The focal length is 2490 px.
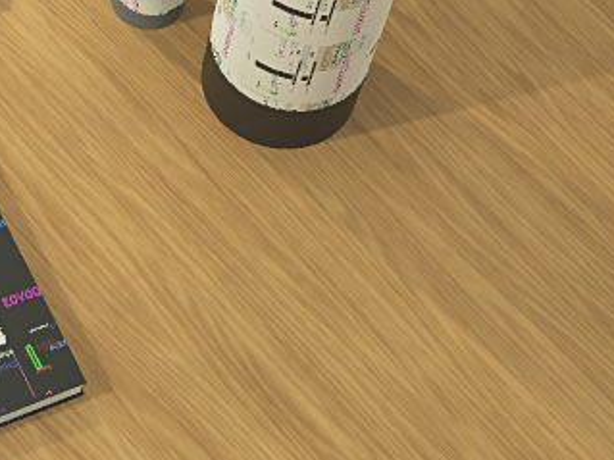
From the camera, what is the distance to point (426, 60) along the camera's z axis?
4.646ft

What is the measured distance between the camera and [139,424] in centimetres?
127.7

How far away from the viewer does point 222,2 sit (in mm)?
1313

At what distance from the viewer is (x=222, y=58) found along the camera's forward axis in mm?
1334

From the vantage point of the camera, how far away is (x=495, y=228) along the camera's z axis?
137.0 cm

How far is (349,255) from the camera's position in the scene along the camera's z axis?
4.418ft
